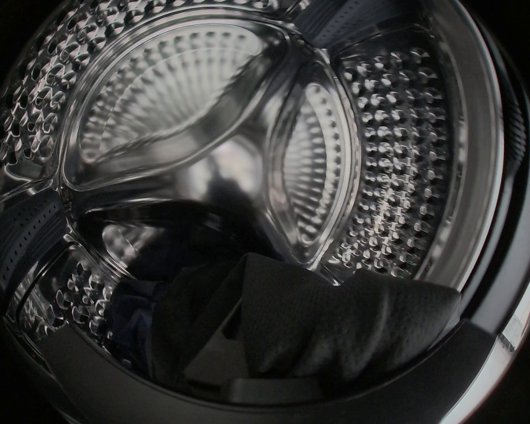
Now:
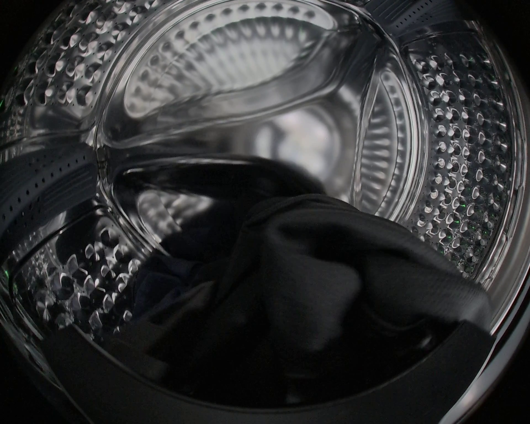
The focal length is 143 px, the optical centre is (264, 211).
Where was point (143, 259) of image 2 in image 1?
[114, 284]
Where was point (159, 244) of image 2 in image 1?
[126, 269]
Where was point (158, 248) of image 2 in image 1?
[125, 273]
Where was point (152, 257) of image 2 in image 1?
[121, 282]
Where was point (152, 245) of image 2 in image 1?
[120, 271]
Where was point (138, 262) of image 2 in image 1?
[110, 287]
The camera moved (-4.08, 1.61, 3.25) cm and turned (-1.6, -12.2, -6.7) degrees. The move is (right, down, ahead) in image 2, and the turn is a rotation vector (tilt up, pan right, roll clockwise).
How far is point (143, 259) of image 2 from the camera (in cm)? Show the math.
In image 1: (114, 284)
Lens distortion: too large to triangulate
Estimated depth ≈ 15.6 cm
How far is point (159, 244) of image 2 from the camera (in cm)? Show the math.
In image 1: (126, 269)
Lens distortion: too large to triangulate
Estimated depth ≈ 16.7 cm
